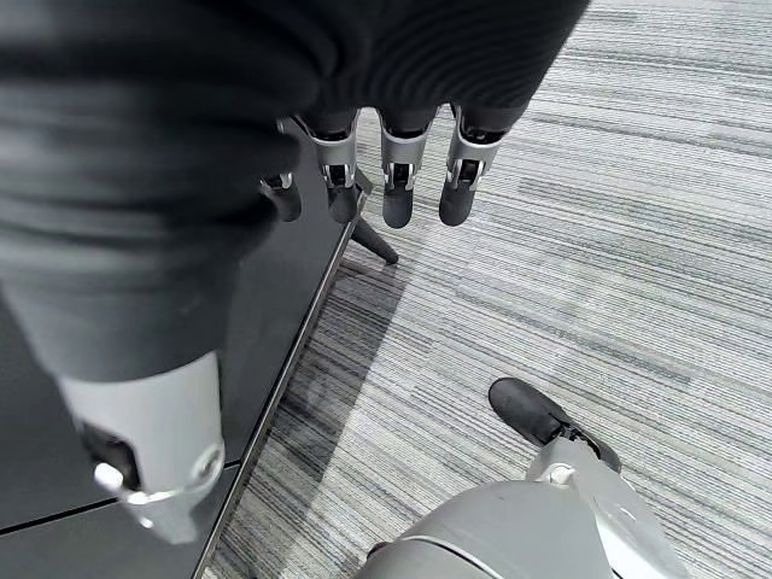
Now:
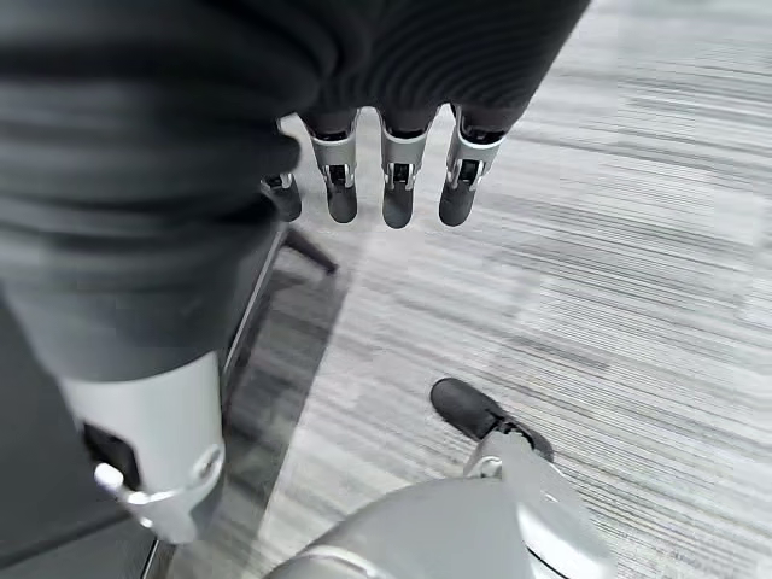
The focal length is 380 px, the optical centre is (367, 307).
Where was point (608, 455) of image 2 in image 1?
[682, 474]
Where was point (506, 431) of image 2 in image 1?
[571, 438]
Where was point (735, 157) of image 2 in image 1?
out of view
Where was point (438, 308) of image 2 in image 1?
[501, 305]
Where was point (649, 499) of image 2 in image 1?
[725, 526]
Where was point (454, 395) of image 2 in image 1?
[514, 395]
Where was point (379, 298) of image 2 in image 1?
[440, 292]
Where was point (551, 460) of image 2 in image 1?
[619, 472]
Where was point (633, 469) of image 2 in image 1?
[710, 492]
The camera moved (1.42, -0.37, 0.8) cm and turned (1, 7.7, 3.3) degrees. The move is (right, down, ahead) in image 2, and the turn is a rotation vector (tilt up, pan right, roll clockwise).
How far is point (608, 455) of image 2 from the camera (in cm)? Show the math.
In image 1: (682, 474)
Lens distortion: small
Without the rotation = (682, 474) rotated by (-1, -7.7, -3.3) degrees = (614, 450)
Shift in x = 614 - 608 = 6 px, too small to triangulate
Depth by eye ≈ 52.8 cm
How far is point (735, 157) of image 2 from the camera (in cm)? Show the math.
In image 1: out of view, so can't triangulate
Depth by eye ≈ 55.9 cm
